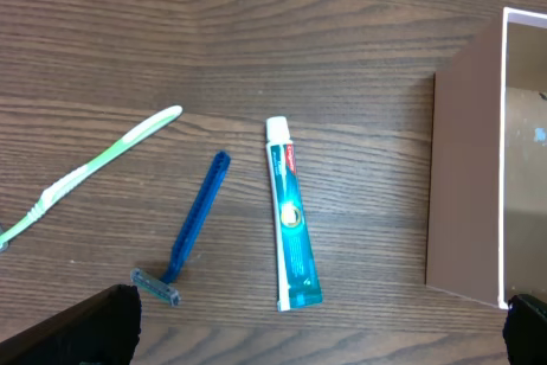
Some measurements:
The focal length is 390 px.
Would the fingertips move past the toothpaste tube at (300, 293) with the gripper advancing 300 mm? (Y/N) Y
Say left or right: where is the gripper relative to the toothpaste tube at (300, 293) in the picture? right
